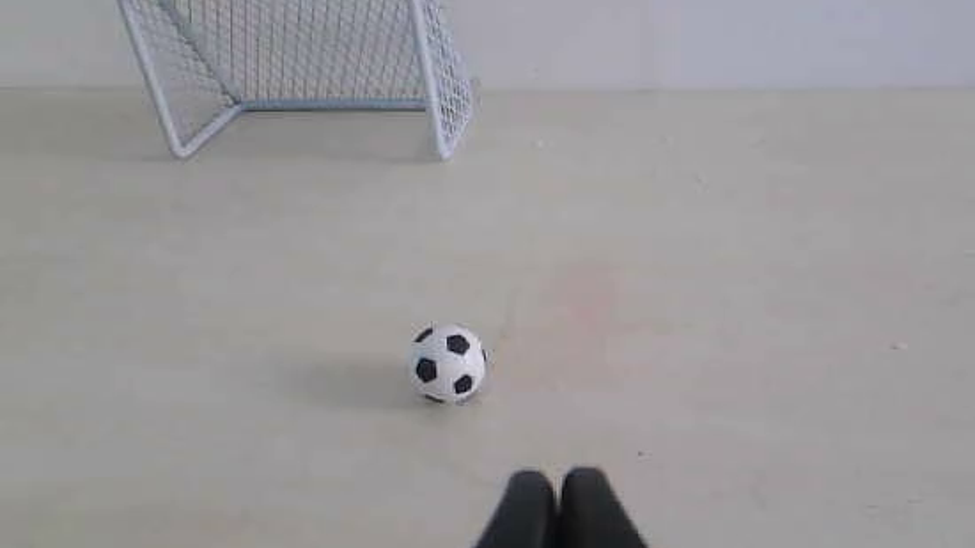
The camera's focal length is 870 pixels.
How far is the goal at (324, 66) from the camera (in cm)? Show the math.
Physical size ≈ 22.2 cm
Edge pixels: (143, 73), (462, 62)
Size in pixels = √((462 - 143)² + (73 - 62)²) = 319 px
Distance = focal length × physical size / size in pixels = 870 × 22.2 / 319 = 60.5 cm
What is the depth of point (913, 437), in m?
0.36
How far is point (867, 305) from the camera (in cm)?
43.3
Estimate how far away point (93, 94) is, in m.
0.77
